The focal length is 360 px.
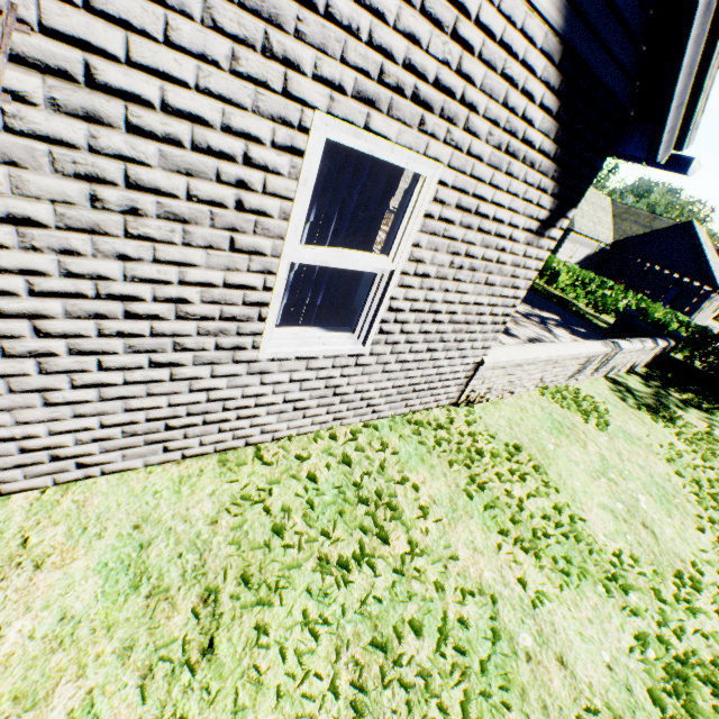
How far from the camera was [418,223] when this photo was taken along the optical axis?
8.84 feet

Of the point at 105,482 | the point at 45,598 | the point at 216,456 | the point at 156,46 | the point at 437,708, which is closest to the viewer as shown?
the point at 156,46

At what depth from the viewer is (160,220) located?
71.1 inches

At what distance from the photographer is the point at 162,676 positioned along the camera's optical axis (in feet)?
5.87

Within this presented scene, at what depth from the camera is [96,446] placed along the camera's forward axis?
2.38 meters

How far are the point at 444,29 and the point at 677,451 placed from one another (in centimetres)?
752

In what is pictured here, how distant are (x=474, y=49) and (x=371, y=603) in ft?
11.7

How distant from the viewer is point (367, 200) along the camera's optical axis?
9.00ft

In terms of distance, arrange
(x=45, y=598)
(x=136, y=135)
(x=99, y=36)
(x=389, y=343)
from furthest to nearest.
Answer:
(x=389, y=343) → (x=45, y=598) → (x=136, y=135) → (x=99, y=36)

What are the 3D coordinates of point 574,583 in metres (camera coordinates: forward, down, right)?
(3.26, 2.03, 1.95)

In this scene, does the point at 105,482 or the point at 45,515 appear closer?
the point at 45,515

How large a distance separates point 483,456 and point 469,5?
3836 mm

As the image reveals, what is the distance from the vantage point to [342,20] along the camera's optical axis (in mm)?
1718

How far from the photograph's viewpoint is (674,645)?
3033 mm

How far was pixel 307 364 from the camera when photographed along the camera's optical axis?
2979 millimetres

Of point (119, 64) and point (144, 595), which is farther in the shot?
point (144, 595)

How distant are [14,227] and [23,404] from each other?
1002 mm

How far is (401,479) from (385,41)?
9.96 feet

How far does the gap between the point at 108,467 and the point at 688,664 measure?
15.7 feet

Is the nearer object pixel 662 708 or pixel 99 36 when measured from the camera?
pixel 99 36

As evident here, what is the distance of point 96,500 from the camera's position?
7.91 ft

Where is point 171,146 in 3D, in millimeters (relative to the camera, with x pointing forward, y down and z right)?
(1656, -981, -867)

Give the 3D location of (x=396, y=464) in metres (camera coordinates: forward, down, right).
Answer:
(3.44, 1.01, 0.35)
